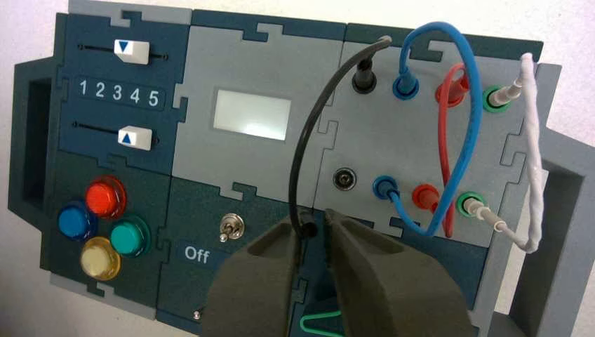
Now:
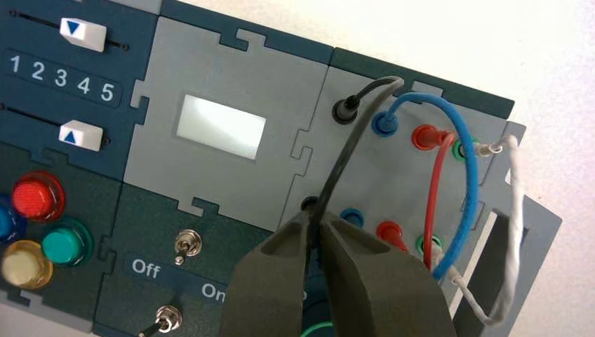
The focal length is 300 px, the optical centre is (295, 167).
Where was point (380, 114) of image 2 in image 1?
[399, 77]
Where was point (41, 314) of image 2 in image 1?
[114, 304]
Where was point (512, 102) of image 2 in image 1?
[541, 43]
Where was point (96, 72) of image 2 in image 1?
[144, 83]
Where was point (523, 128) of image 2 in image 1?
[558, 67]
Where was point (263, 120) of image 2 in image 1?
[288, 102]
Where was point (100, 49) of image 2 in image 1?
[146, 62]
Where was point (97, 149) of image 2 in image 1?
[148, 148]
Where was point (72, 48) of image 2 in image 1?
[124, 66]
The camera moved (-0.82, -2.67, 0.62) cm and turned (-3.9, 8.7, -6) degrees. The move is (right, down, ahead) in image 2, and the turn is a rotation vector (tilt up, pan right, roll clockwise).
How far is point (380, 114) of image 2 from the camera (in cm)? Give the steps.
Match in image 1: (399, 77)
Lens distortion: small
With the camera's turn undone = (399, 77) rotated by (3.9, -8.7, 6) degrees = (361, 67)
Parallax in y = 67 − 114 = -47 px
Pixels from centre = 67 − 167 = -100 px
Depth = (focal length × move down − pixels from centre × move ahead) / parallax = (300 × (-2.67) − (-100) × 0.62) / (-47) = (-801 − (-62)) / (-47) = -739 / (-47) = 15.7 cm
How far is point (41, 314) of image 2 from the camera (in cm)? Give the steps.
Match in image 1: (114, 304)
Lens distortion: small
With the camera's turn undone = (114, 304) rotated by (3.9, -8.7, 6) degrees = (37, 271)
Parallax in y = 271 − 314 = -43 px
Pixels from centre = 271 − 167 = 104 px
Depth = (focal length × move down − pixels from centre × move ahead) / parallax = (300 × (-2.67) − 104 × 0.62) / (-43) = (-801 − 64.48) / (-43) = -865.48 / (-43) = 20.1 cm
